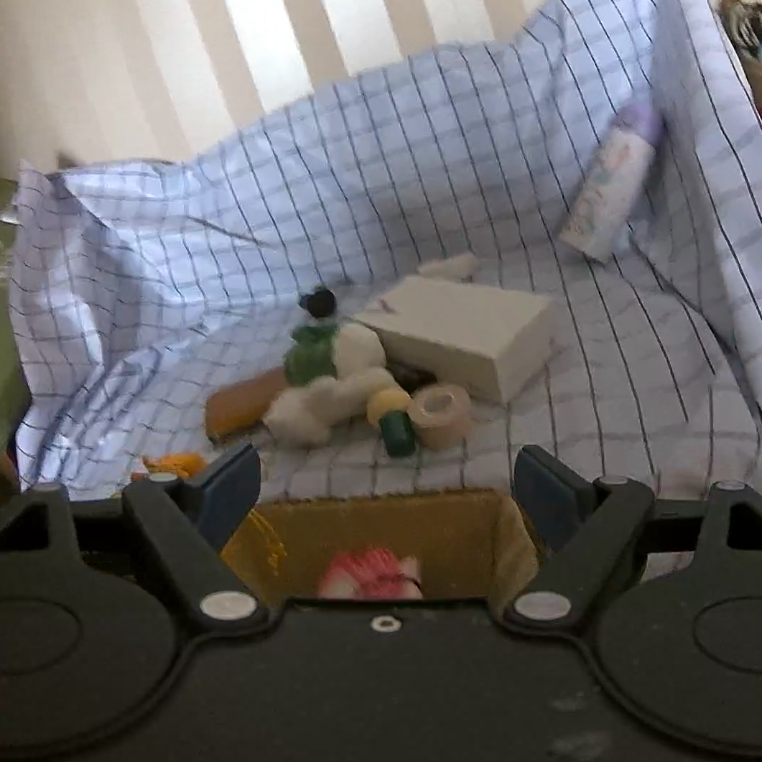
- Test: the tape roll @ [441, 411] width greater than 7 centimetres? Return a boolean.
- False
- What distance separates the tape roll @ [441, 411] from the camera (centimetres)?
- 41.0 centimetres
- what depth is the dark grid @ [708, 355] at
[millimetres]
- 353 millimetres
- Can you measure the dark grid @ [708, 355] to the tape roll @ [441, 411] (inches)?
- 8.4 inches
